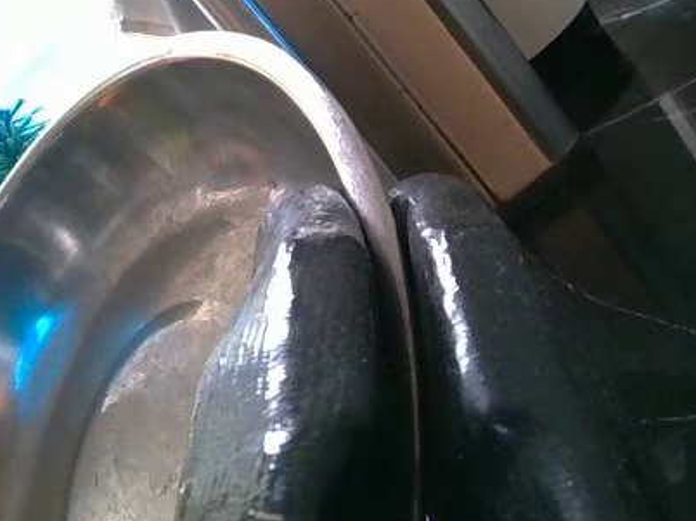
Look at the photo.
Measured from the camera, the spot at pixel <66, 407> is 20.3 cm away.
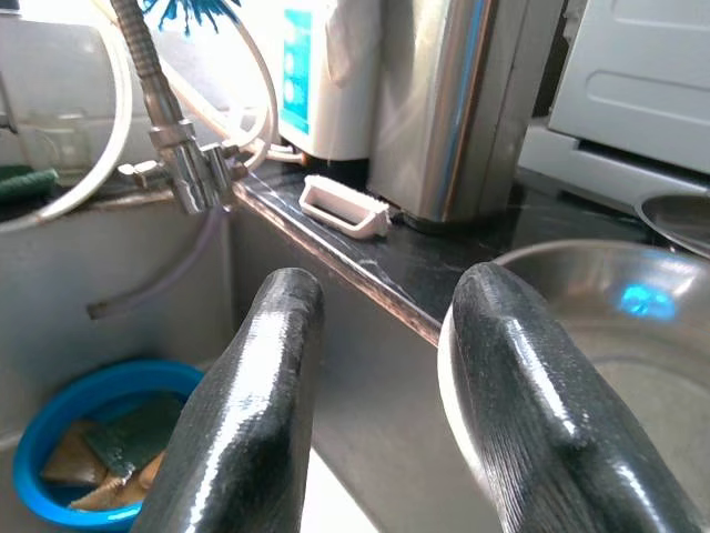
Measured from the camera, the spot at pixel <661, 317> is 20.8 cm away.
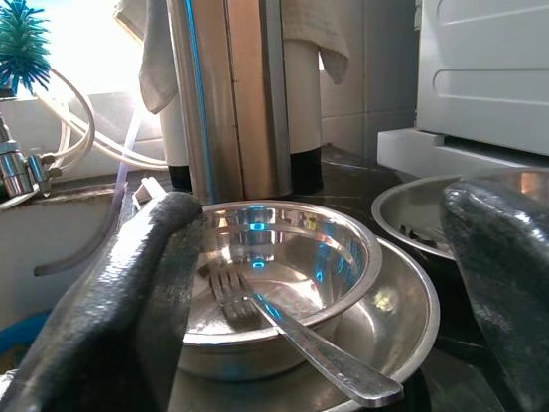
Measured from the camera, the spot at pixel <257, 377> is 18.0 cm away.
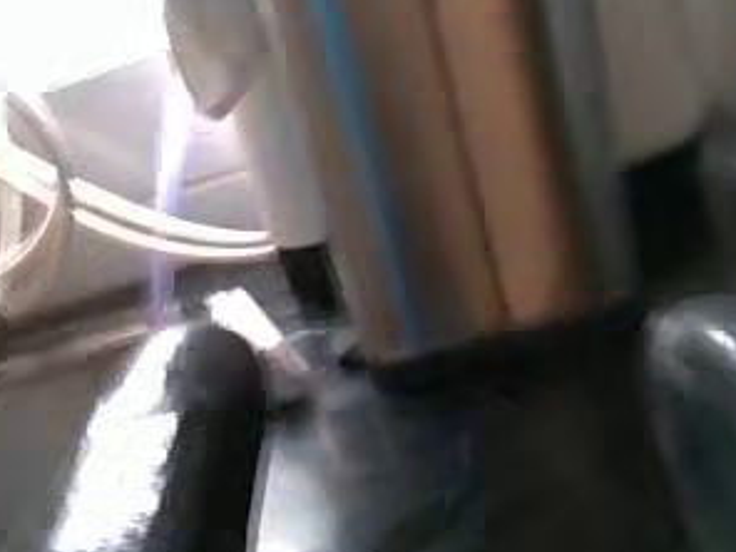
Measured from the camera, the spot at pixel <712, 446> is 8.4 cm away.
